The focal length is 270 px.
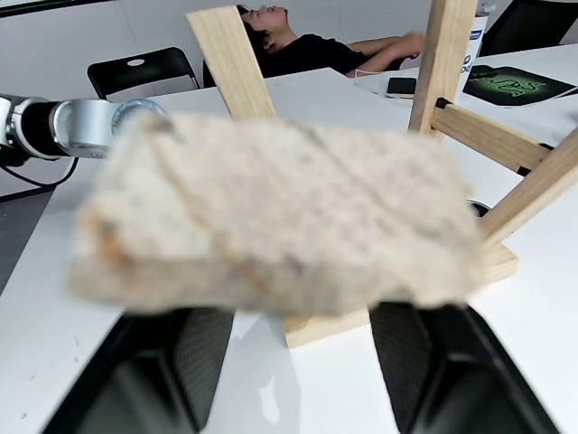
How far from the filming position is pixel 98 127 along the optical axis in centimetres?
29.3

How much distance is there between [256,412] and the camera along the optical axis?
206 mm

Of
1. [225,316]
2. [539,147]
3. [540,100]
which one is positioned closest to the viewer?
[225,316]

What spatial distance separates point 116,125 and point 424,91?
1.049 feet

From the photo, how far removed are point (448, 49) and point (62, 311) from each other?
1.481 ft

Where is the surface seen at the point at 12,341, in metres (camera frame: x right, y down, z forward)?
(-0.268, 0.105, 0.258)

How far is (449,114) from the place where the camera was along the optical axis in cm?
25.6

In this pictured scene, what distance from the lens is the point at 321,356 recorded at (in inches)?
9.06

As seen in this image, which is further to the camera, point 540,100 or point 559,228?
point 540,100

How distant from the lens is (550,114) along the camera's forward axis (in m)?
0.552

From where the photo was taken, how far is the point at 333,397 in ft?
0.688

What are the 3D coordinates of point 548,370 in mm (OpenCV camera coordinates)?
(205, 110, 214)

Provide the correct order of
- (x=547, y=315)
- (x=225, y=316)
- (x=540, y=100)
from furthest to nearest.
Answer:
1. (x=540, y=100)
2. (x=547, y=315)
3. (x=225, y=316)

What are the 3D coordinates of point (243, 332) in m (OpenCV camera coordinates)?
(-0.044, 0.092, 0.251)

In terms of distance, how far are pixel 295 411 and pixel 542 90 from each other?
86.5cm

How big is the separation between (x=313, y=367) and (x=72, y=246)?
33.9 centimetres

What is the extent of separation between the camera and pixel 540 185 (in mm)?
189

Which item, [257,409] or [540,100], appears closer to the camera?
[257,409]

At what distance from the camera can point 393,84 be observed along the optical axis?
2.309ft

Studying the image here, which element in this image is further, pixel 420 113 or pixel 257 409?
pixel 420 113

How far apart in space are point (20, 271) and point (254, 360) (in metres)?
0.314

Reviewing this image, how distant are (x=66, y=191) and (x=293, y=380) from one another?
46.9 centimetres

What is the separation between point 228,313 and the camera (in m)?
0.089
